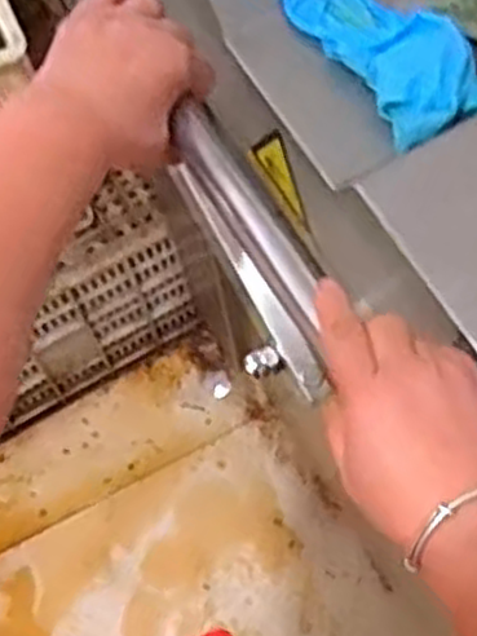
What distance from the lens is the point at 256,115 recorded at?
590 millimetres

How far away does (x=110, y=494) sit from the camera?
1455 millimetres

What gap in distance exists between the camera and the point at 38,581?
1409 millimetres

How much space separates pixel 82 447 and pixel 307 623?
17.94 inches

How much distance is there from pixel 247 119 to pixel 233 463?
0.93m

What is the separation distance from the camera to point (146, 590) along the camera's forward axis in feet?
4.50

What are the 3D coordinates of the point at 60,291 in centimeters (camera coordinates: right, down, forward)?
(-23.6, -3.1, 128.4)

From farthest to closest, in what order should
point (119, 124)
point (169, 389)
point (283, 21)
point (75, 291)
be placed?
point (169, 389) > point (75, 291) > point (283, 21) > point (119, 124)

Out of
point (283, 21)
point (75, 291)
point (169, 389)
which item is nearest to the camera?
point (283, 21)

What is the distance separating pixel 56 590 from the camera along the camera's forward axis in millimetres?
1408

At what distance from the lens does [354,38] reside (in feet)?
1.87

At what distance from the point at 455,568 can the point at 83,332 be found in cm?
106.5

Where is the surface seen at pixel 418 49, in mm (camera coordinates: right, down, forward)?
(103, -151, 545)

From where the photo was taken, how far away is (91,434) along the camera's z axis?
1497 mm

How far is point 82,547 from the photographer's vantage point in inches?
56.22

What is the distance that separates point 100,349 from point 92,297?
14.3 centimetres

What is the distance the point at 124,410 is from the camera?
1516mm

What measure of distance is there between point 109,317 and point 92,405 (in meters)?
0.20

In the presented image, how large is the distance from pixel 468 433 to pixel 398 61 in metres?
0.24

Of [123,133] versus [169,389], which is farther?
[169,389]

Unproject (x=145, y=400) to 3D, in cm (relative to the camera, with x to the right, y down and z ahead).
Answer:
(-15.0, 13.5, 152.0)

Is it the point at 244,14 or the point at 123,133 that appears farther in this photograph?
the point at 244,14

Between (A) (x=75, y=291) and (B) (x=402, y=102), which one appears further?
(A) (x=75, y=291)
